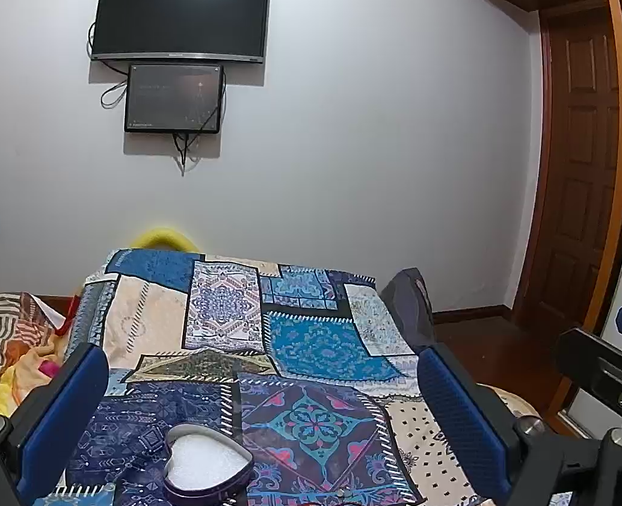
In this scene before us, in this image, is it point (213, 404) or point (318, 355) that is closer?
point (213, 404)

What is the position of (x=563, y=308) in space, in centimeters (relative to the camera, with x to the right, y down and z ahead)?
(141.8, 31.4, 169.0)

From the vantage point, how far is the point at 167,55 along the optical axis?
1.224 metres

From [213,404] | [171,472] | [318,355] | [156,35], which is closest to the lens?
[171,472]

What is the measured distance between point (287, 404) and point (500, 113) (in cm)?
203.1

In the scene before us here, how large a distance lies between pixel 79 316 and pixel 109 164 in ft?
3.106

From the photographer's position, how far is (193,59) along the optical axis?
1.278 metres

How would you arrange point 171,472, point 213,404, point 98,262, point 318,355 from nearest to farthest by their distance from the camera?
point 171,472, point 213,404, point 318,355, point 98,262

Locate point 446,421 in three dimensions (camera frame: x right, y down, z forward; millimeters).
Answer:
(39, 47, 92)

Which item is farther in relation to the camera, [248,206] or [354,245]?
[354,245]

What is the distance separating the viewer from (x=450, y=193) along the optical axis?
185.8 cm

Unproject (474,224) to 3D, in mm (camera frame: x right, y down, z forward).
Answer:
(937, -156, 1966)

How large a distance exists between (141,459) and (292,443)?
0.574 ft

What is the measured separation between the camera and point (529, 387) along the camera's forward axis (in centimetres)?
148.3

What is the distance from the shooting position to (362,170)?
167.5 cm

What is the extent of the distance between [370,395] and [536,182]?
6.621 ft

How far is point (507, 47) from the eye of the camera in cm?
173.6

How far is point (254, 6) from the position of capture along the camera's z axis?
4.142ft

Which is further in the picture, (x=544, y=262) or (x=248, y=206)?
(x=544, y=262)

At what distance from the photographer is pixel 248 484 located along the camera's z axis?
0.336 metres

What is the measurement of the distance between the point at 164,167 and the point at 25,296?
792mm

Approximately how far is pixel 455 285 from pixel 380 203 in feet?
2.420

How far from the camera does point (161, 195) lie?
56.89 inches
